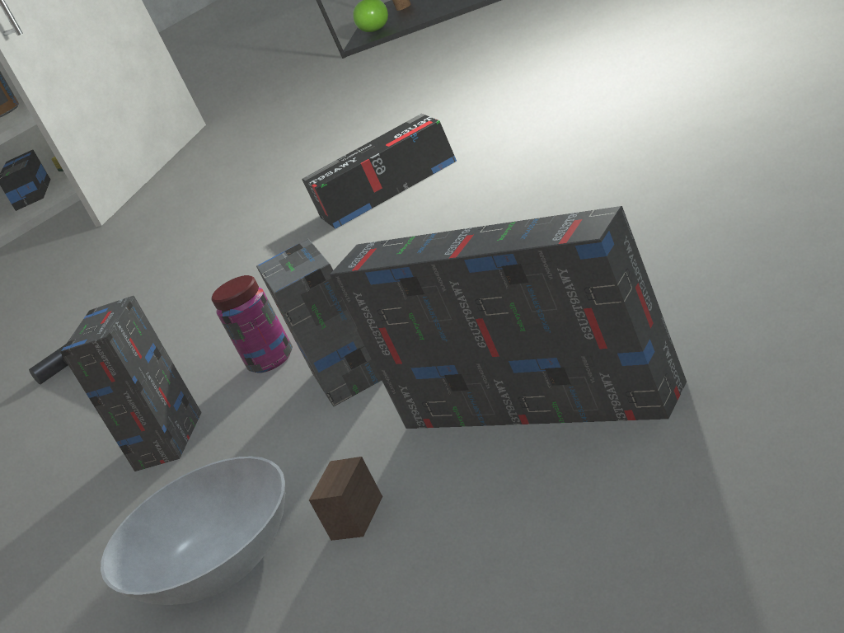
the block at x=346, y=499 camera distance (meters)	1.13
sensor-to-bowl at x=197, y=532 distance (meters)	1.25
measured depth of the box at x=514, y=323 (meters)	1.13
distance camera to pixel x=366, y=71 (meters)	2.52
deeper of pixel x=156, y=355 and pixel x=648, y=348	pixel x=156, y=355
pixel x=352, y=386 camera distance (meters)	1.38
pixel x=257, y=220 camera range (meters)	2.01
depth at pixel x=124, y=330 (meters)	1.38
